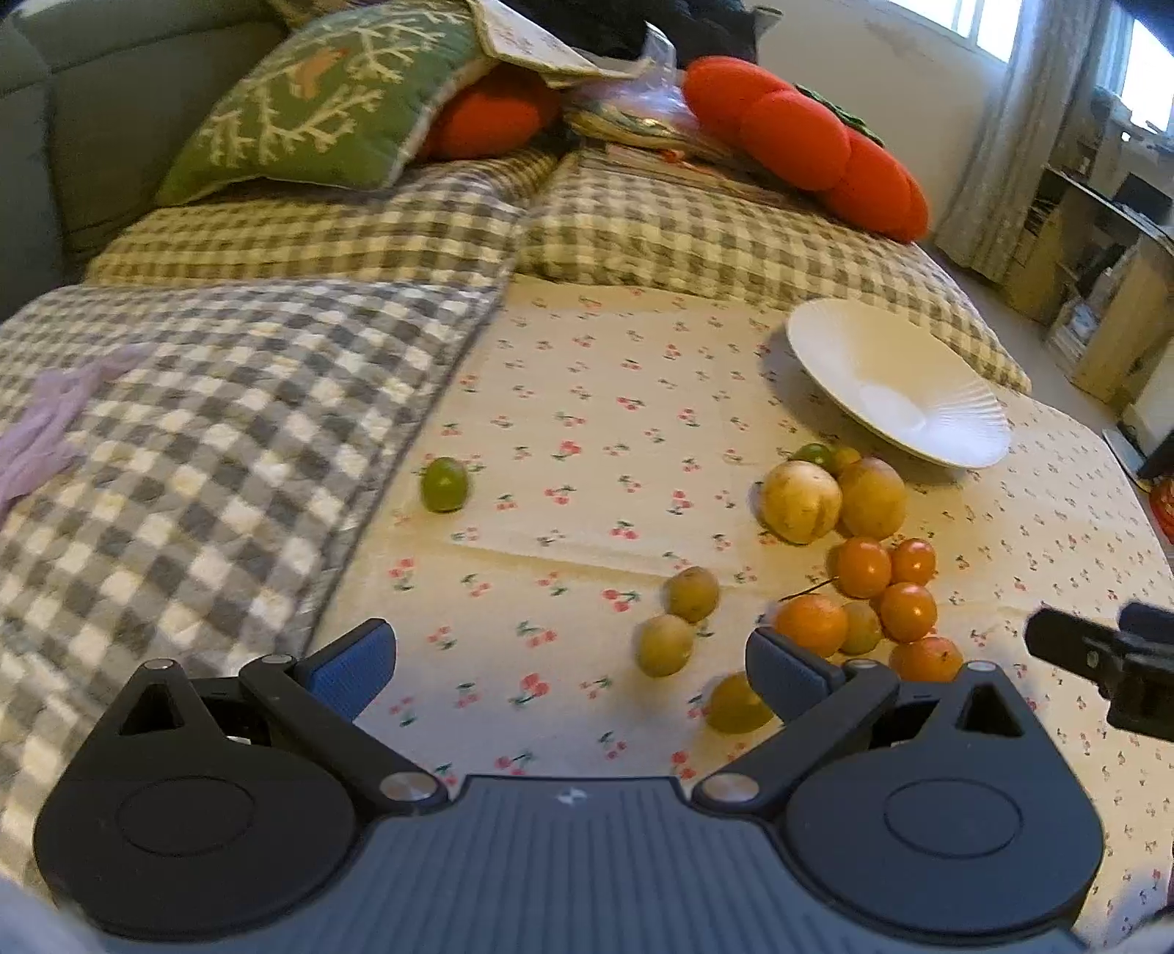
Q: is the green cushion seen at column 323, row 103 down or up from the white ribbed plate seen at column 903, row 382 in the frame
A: Up.
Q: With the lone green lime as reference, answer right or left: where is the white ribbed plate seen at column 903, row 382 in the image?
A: Right.
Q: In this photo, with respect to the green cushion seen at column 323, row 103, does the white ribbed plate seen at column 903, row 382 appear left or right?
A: Right.
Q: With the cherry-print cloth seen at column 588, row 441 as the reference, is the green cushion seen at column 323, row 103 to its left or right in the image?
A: Left.
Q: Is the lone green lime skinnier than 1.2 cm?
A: No.
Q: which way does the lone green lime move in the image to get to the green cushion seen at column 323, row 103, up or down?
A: Up.
